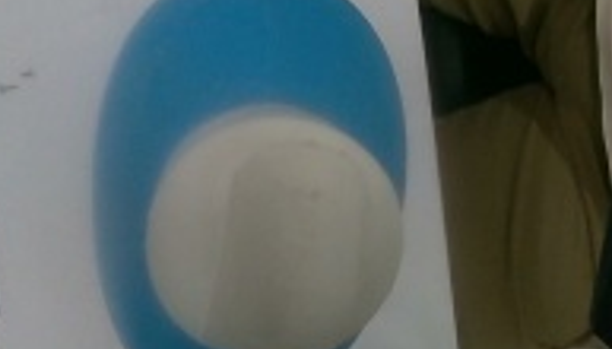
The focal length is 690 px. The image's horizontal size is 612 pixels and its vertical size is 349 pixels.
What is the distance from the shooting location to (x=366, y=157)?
83 mm

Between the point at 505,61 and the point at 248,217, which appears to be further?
the point at 505,61

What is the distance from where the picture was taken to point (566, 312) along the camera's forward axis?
46.0 cm

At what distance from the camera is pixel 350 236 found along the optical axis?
0.080m

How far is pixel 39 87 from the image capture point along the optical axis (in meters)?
0.256

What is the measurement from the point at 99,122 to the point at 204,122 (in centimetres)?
18.4

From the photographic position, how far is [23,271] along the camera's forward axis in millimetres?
273

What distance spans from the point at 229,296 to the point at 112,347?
22.6cm

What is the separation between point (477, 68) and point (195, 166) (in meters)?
0.446

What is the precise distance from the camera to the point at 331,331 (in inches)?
3.42

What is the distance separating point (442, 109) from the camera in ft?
1.641

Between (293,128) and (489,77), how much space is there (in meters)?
0.445

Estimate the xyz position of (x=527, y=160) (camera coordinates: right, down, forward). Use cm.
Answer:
(13.7, -0.9, 45.0)

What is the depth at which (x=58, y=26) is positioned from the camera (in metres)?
0.252

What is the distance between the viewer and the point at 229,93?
0.319ft

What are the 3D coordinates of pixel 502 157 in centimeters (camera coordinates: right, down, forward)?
(12.3, -1.2, 45.7)

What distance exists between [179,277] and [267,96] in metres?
0.028

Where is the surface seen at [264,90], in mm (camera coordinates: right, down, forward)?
(-6, -12, 98)

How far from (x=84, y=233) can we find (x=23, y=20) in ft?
0.287
